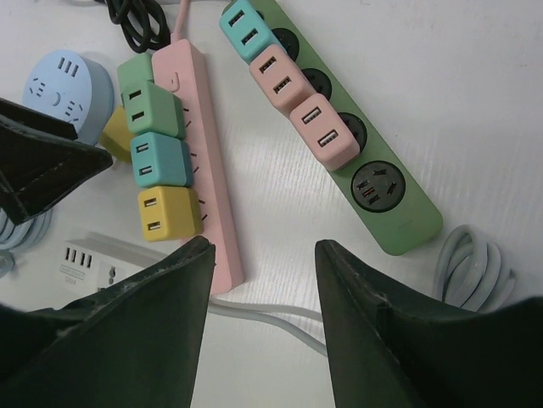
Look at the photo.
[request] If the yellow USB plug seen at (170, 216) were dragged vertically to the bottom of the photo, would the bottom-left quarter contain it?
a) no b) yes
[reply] b
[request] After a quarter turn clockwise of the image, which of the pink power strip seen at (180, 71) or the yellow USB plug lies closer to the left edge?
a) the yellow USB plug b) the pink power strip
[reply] a
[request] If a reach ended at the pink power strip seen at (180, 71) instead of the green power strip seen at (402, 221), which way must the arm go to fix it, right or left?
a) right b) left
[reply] a
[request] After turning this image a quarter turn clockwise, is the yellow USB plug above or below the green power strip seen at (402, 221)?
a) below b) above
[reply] b
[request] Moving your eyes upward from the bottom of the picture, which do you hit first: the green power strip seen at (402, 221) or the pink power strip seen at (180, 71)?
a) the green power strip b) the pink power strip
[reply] a
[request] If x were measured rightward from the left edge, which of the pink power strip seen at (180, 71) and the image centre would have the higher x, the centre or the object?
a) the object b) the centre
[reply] b
